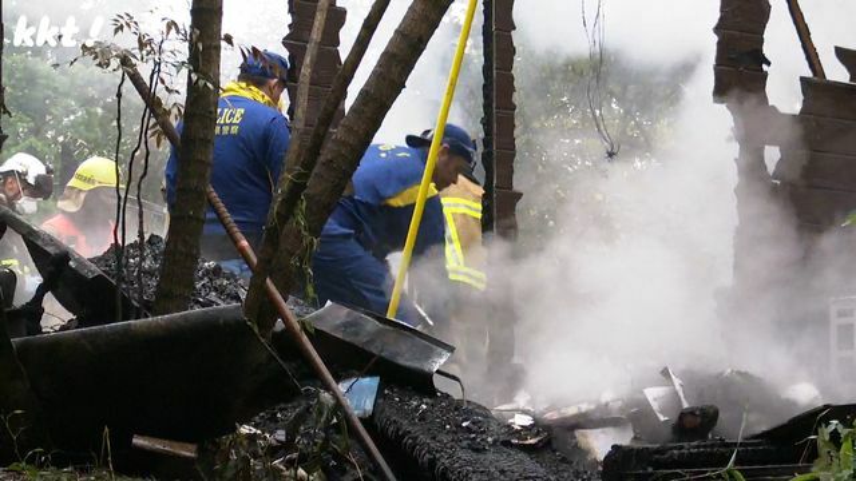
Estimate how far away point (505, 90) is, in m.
8.48
